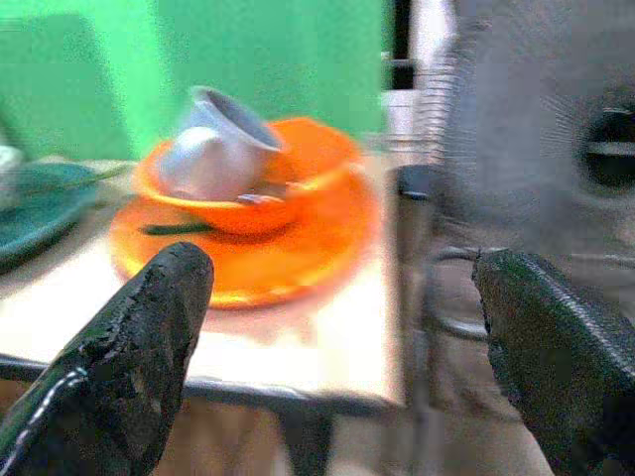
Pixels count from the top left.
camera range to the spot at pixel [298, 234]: 12.1 in
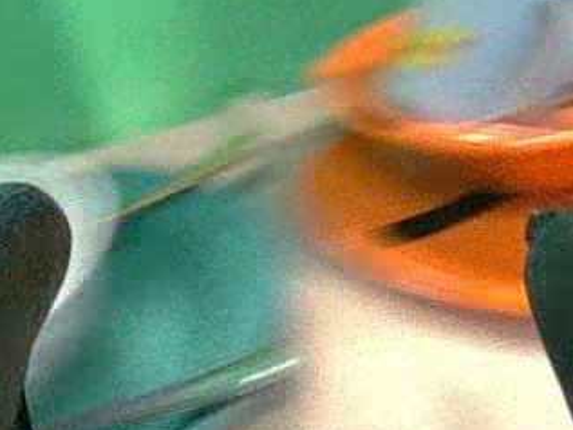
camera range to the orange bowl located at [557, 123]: 11.2 in
